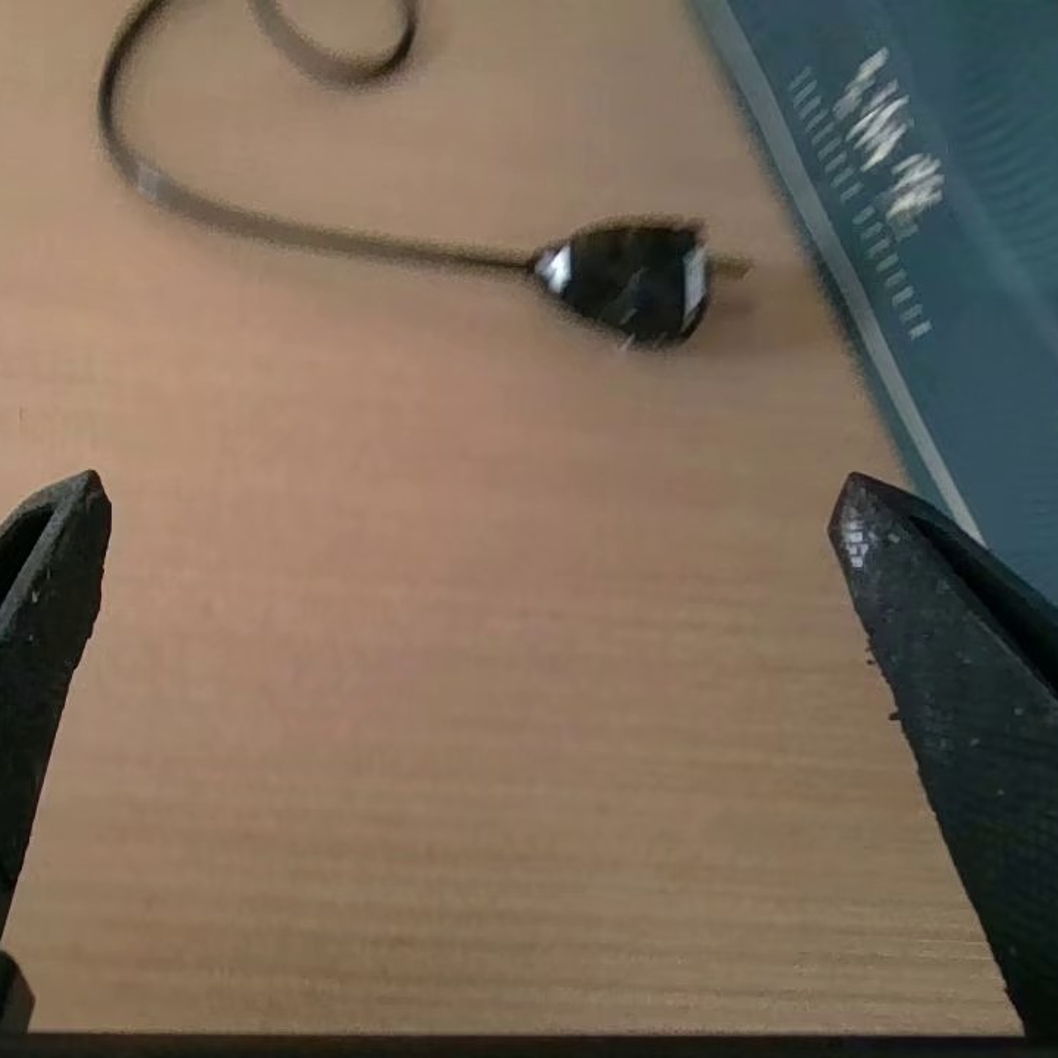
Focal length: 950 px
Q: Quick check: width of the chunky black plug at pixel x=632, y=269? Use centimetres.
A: 4.0 centimeters or so.
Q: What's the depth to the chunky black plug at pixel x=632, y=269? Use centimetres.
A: It's about 25.8 centimeters away.
